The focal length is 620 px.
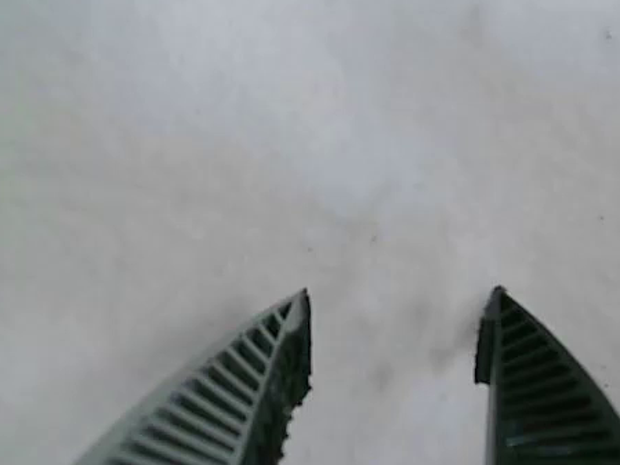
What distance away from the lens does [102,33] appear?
14.0 centimetres

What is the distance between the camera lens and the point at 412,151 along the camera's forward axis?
13.7 centimetres

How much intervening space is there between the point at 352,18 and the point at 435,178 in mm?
40

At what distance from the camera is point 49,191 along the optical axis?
0.470 feet

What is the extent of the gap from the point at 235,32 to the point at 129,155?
1.43 inches

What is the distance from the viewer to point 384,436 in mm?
143

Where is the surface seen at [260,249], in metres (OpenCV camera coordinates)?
(-0.011, 0.004, 0.141)

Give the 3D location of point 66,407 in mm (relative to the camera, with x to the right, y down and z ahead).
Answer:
(-55, 39, 147)

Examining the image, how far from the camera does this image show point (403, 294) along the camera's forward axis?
14.0 cm

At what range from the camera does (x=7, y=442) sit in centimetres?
14.8

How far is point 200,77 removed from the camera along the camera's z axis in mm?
139

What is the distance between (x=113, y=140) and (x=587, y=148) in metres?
0.10

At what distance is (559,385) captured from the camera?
0.10 m

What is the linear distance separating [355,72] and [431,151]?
0.96 inches

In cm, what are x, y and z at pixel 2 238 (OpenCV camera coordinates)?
(-6.9, 0.1, 14.5)

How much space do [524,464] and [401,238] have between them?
6.3cm

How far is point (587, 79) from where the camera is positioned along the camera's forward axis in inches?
5.26

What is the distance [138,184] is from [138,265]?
0.060 feet
